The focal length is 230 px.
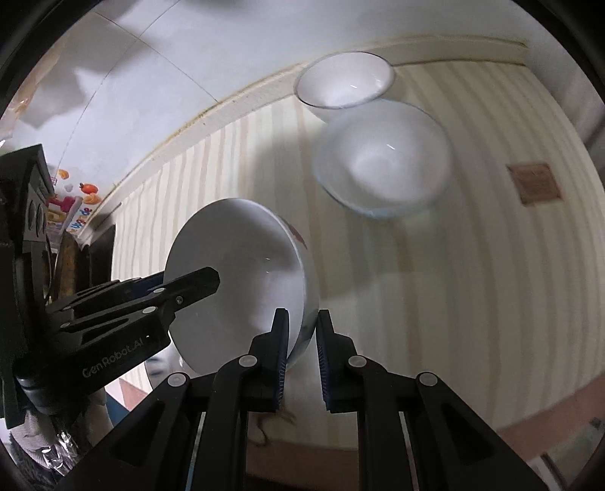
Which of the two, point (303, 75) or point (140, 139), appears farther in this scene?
point (140, 139)

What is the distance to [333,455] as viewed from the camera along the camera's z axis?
0.629 feet

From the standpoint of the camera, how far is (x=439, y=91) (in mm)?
208

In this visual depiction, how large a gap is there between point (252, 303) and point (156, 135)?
392mm

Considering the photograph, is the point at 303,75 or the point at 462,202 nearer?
the point at 462,202

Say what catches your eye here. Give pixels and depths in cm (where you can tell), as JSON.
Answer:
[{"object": "striped cloth", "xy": [472, 264], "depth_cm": 17.8}, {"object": "brown label", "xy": [533, 181]}, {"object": "wider pale bowl", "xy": [385, 158], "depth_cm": 21.2}, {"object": "dark-rimmed white bowl", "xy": [344, 81], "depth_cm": 22.5}]

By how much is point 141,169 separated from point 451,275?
1.880 feet

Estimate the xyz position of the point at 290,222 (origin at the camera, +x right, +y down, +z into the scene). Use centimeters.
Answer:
(-1.5, -3.7, 25.9)

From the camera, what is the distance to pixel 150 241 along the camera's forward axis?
0.379m

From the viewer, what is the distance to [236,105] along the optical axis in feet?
1.005

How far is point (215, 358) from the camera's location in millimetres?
145

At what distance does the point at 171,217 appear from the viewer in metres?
0.358

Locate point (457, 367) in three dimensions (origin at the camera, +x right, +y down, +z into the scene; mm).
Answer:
(143, 104, 167)

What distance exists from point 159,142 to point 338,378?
0.487 meters

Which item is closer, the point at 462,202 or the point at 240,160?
the point at 462,202

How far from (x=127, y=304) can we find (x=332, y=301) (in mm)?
179

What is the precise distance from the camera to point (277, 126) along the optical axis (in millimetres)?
295

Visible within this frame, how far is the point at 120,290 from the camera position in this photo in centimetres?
11.2
